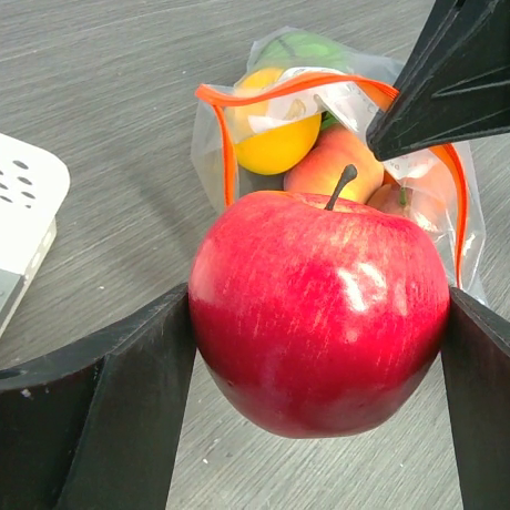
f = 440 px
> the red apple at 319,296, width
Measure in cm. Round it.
roughly 7 centimeters
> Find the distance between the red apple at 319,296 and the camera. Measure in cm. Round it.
roughly 10 centimeters
